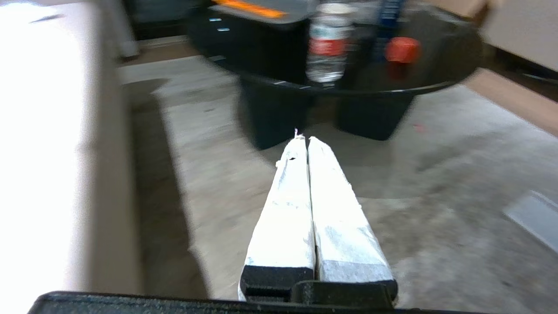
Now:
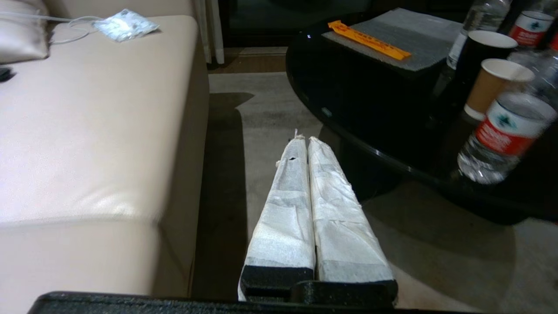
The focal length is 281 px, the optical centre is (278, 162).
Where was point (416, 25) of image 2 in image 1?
out of view
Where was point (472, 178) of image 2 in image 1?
[319, 79]
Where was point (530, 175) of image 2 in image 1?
[358, 74]
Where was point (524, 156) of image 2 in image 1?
[356, 65]
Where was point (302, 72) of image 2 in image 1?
[195, 35]
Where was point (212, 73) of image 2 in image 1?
[125, 66]
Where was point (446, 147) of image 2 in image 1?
[304, 67]
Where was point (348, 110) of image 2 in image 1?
[234, 55]
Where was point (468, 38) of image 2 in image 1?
out of view
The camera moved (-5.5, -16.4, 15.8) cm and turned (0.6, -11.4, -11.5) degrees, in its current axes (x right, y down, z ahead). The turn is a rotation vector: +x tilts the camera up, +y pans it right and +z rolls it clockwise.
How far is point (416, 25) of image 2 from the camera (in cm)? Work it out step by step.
Same point in image 1: out of view, so can't triangulate
Depth by eye ≈ 92.1 cm
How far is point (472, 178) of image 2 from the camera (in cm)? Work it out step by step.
Same point in image 1: (319, 79)
Lens distortion: small
With the camera's turn undone = (319, 79) rotated by (-0.6, 11.4, 11.5) degrees = (395, 94)
Parallax in y = 94 − 178 = -84 px
Pixels from centre = 94 − 162 = -68 px
Depth = (focal length × move down − pixels from centre × move ahead) / parallax = (281 × (-16.4) − (-68) × 15.8) / (-84) = (-4608.4 − (-1074.4)) / (-84) = -3534 / (-84) = 42.1 cm
